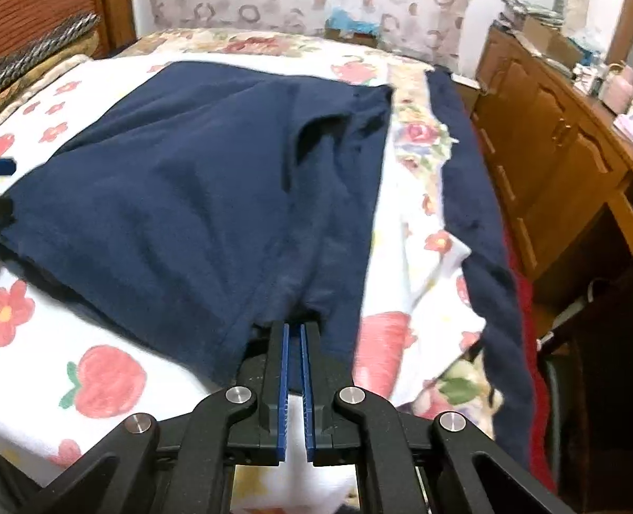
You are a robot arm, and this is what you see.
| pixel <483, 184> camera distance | 72.3 centimeters. |
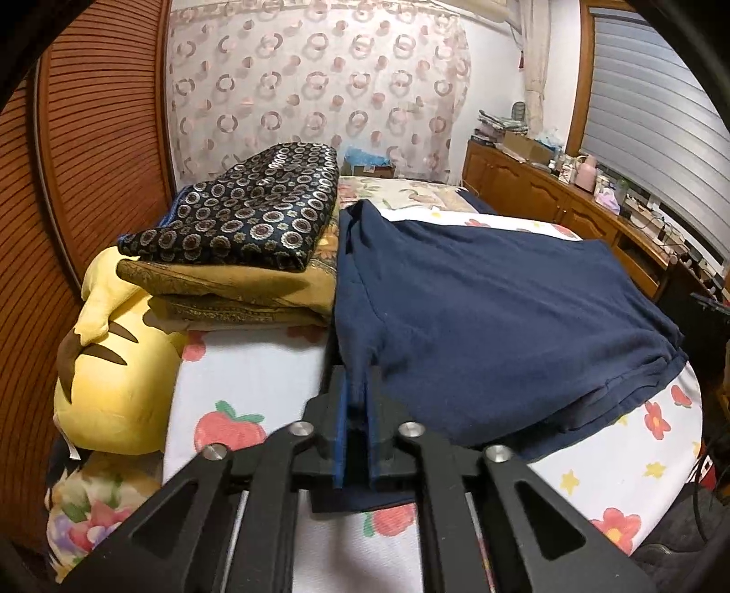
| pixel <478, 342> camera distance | 19.9 centimeters. |
